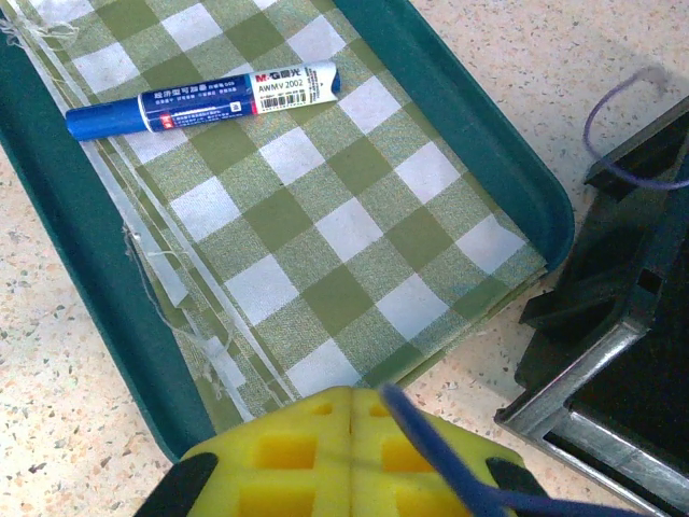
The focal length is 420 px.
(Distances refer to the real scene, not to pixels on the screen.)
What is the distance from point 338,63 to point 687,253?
0.699 feet

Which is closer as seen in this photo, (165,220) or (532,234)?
(165,220)

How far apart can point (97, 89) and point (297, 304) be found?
0.149 m

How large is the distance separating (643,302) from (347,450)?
11.5cm

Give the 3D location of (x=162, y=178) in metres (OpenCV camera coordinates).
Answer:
(-0.087, -0.038, 0.198)

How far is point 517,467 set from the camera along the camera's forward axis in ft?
0.199

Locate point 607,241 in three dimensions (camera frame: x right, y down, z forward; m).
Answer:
(0.115, -0.007, 0.181)

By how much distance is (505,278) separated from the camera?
0.622ft

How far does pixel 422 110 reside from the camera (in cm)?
22.9

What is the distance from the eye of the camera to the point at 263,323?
0.602 feet

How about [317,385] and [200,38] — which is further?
[200,38]

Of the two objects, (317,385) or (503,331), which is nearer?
(317,385)

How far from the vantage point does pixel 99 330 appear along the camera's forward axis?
17.1 centimetres

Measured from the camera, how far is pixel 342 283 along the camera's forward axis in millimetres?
194

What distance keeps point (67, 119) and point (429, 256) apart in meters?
0.177

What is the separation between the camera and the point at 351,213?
0.205 m

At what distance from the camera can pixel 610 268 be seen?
6.32 inches
